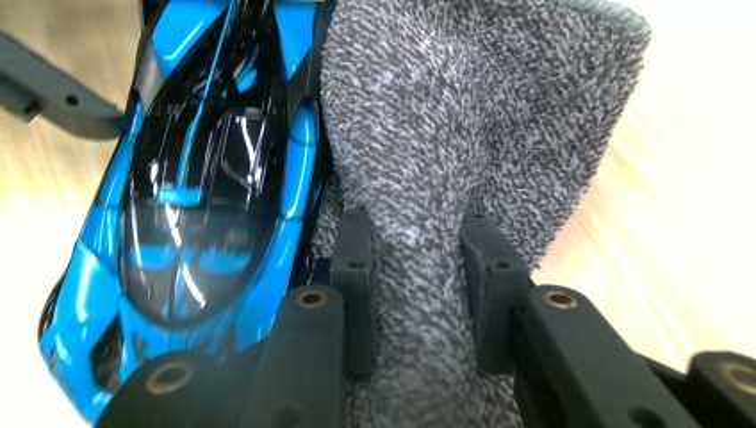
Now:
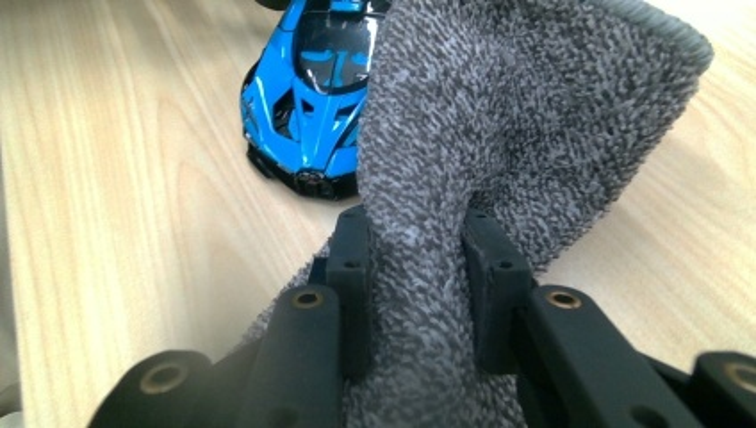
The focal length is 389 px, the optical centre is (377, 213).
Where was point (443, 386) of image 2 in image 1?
moved
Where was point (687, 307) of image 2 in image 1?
out of view
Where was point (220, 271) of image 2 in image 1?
out of view
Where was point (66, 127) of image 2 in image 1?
out of view
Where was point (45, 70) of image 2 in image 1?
out of view
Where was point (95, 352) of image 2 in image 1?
out of view
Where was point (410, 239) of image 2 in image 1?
moved
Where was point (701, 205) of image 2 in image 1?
out of view
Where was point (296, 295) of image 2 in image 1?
on the gripper
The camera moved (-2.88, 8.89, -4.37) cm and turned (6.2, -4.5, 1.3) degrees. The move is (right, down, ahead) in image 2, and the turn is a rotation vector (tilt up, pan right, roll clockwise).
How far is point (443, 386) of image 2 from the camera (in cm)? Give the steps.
In image 1: it moved, so can't triangulate
Estimated depth ≈ 7.4 cm
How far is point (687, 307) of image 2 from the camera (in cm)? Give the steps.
In image 1: out of view, so can't triangulate
Estimated depth ≈ 11.8 cm
